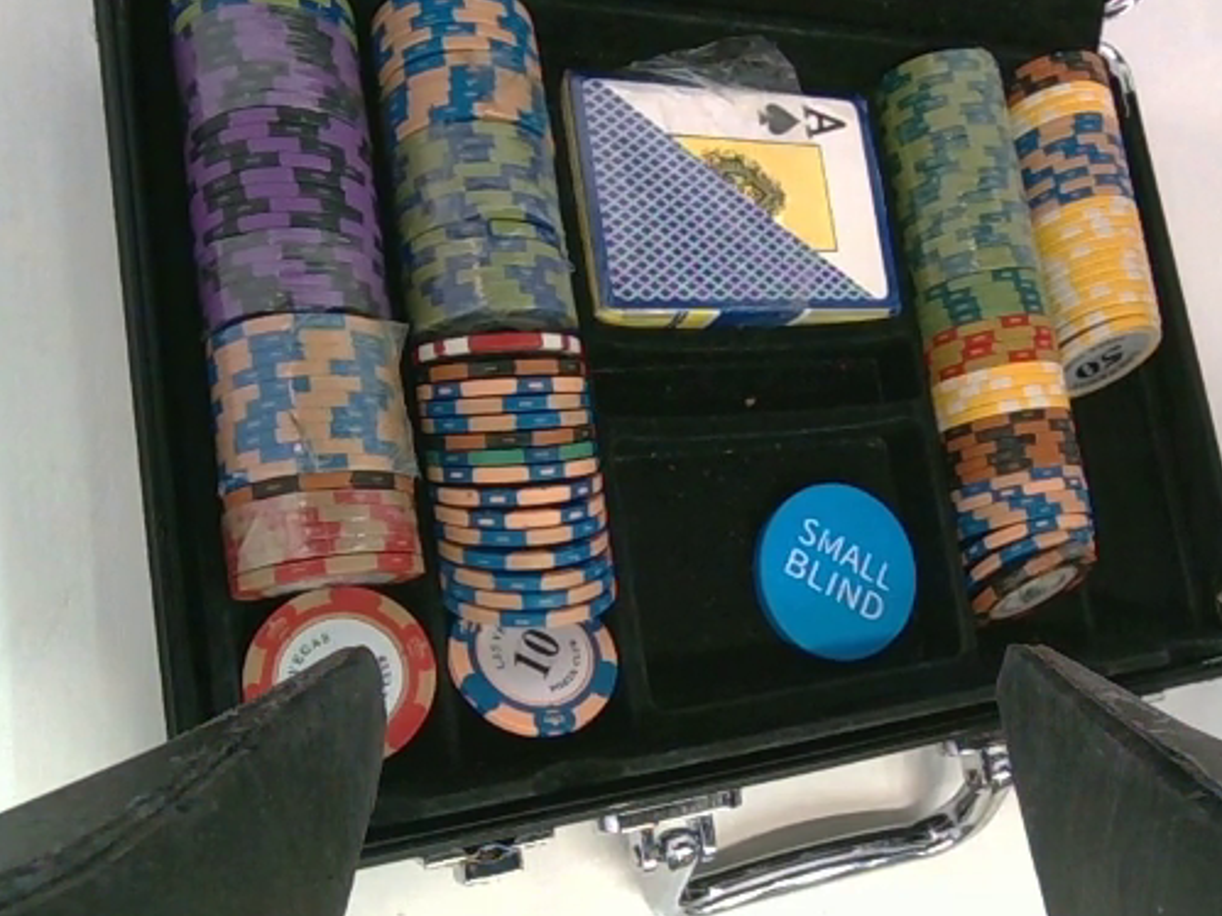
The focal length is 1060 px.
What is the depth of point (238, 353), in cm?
21.3
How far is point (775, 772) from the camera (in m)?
0.25
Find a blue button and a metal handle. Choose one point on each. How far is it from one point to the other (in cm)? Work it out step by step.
Blue button: at (831, 552), depth ≈ 29.2 cm
Metal handle: at (694, 890), depth ≈ 26.6 cm
Difference across the image ≈ 9.3 cm
Depth difference = 29.2 − 26.6 = 2.6 cm
Total distance = √(difference across the image² + depth difference²) = √(9.3² + 2.6²) = 9.7 cm
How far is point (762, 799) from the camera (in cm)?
28.7
